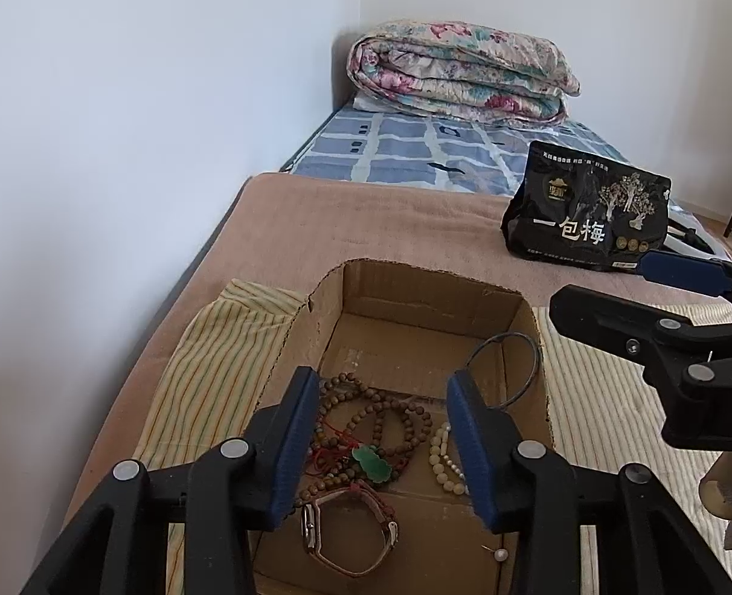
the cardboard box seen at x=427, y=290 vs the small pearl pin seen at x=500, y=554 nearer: The small pearl pin.
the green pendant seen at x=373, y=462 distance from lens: 228 millimetres.
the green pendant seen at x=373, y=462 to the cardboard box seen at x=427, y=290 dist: 154 millimetres.
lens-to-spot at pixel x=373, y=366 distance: 302 millimetres.
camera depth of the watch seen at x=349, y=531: 202 millimetres.
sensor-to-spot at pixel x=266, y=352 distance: 315 millimetres.
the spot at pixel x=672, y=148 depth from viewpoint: 1332 millimetres.
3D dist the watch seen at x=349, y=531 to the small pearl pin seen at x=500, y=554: 97 millimetres.
